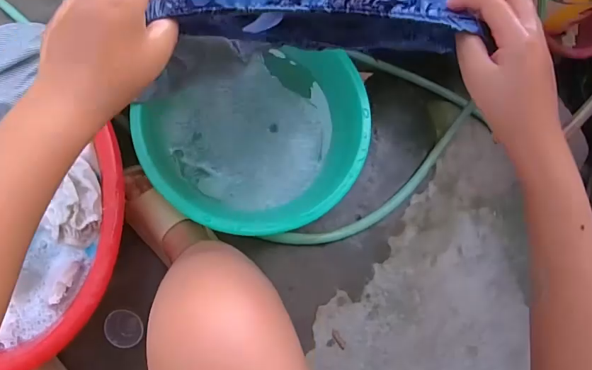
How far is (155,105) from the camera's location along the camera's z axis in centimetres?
64.0

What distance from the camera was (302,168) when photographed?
2.443ft

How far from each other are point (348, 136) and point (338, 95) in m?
0.07

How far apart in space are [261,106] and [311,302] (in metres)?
0.35

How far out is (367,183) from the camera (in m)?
0.82

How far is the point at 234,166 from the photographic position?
2.361 ft

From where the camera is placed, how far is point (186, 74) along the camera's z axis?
70.5 centimetres

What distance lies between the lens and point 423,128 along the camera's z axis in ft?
2.82

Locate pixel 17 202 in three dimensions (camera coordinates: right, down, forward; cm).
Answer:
(-15.1, 1.1, 20.3)

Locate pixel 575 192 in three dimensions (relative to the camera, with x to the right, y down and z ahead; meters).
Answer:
(0.206, 0.008, 0.268)

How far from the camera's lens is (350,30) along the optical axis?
0.34m

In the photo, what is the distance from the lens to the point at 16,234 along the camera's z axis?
20.6 centimetres

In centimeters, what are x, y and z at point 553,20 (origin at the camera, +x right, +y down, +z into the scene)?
(56.6, -32.8, 76.1)

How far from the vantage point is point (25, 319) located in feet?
1.82
